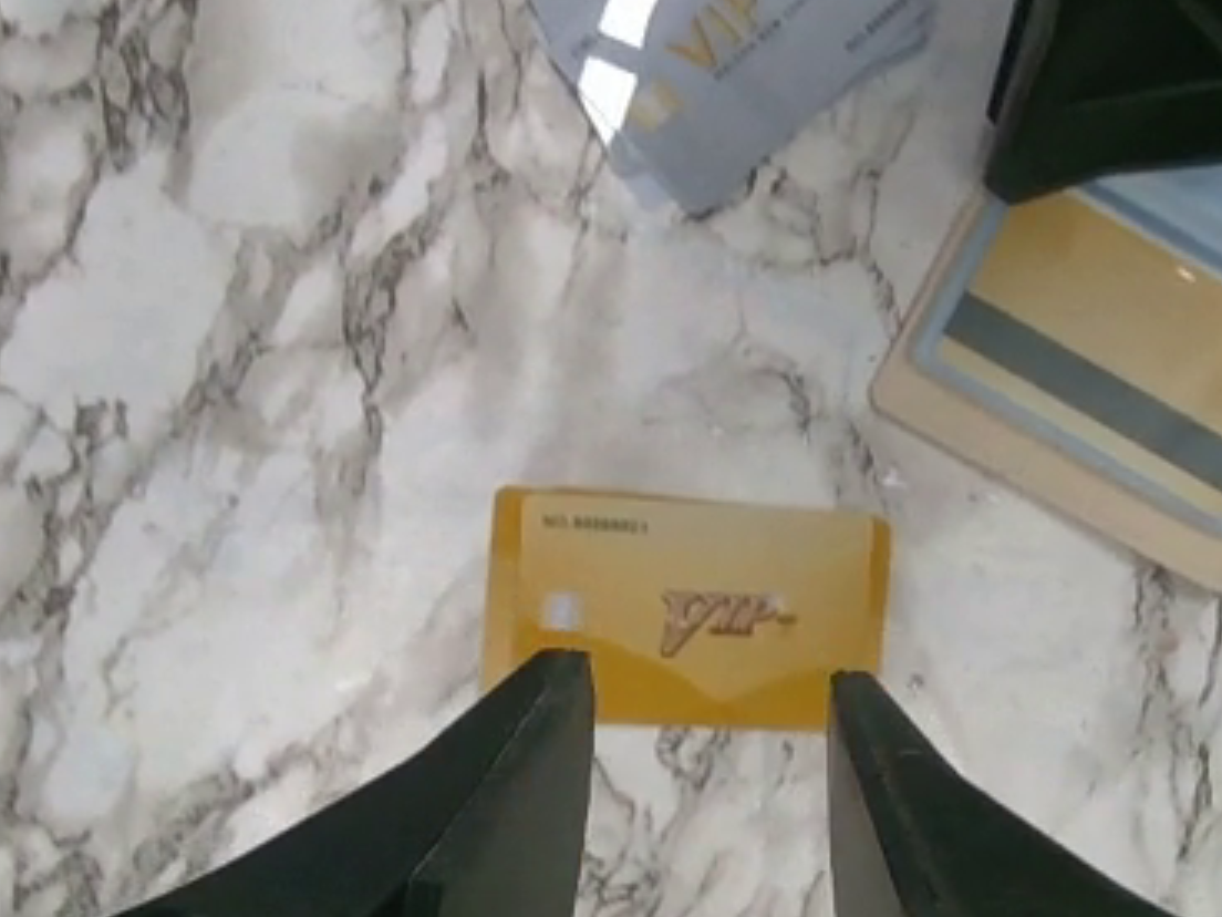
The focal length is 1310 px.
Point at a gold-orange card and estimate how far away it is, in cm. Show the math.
Pixel: (712, 609)
Endpoints: (490, 598), (881, 628)
Span in the image = sqrt((881 - 490)**2 + (628 - 598)**2) = 392 px
Physical span ~ 9.5 cm
Distance = focal length * physical span / span in the image = 1310 * 9.5 / 392 = 31.7 cm
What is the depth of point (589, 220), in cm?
31.6
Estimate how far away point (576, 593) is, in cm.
31.2
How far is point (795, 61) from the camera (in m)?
0.32
